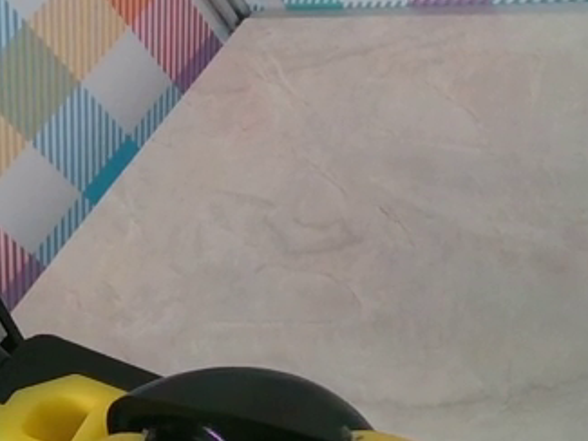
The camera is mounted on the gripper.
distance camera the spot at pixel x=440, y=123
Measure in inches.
21.9 inches from the camera.
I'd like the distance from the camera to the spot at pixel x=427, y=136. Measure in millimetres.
I'd say 554 millimetres.
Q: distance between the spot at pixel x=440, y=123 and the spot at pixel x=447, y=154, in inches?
Around 1.4 inches, point to point.
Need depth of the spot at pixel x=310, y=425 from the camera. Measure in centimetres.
9.8 centimetres from the camera.
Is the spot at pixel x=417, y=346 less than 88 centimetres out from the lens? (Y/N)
Y.
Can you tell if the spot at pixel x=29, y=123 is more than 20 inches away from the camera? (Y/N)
Y.
